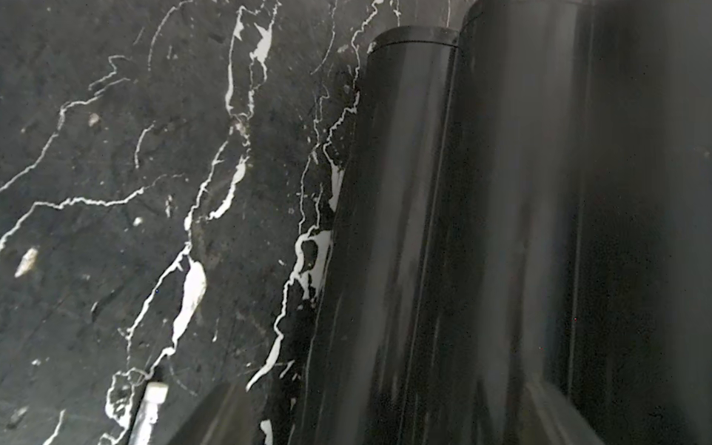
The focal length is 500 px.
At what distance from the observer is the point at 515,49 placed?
6.08 inches

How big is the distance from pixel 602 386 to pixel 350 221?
104 millimetres

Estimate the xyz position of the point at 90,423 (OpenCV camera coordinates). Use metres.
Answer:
(-0.085, 0.058, 0.180)

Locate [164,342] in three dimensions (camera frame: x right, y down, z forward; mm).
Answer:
(-68, 38, 193)

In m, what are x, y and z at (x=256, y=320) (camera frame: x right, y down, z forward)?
(-0.040, 0.035, 0.217)

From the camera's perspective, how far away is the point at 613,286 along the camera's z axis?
126 mm

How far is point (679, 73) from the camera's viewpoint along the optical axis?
118 millimetres

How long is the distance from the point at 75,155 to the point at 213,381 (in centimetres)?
9.3

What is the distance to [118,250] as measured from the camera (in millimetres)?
181

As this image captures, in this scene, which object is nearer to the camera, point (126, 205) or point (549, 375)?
point (549, 375)

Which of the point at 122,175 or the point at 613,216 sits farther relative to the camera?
the point at 122,175

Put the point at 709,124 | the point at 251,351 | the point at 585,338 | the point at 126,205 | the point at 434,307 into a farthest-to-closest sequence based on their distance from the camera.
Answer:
the point at 251,351 > the point at 126,205 > the point at 434,307 > the point at 585,338 > the point at 709,124

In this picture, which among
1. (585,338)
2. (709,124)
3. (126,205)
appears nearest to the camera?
(709,124)

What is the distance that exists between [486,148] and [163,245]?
121 mm

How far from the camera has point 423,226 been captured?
0.179 metres

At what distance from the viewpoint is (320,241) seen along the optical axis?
23.5 cm

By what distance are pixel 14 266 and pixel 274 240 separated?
0.089 meters

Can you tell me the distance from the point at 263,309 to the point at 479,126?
11.6 centimetres

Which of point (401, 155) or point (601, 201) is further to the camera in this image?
point (401, 155)

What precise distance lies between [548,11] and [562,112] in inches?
1.35

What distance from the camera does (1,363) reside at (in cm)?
16.4

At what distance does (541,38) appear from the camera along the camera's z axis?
151mm

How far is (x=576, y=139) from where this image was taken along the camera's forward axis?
0.145m
